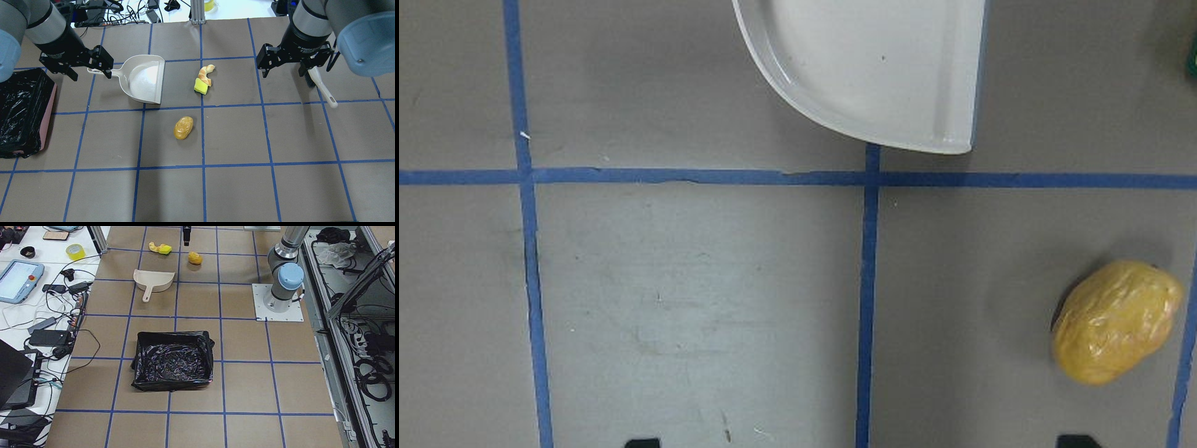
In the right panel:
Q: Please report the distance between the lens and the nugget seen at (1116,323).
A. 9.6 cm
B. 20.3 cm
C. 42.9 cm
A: C. 42.9 cm
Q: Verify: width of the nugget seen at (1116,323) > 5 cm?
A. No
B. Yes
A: B. Yes
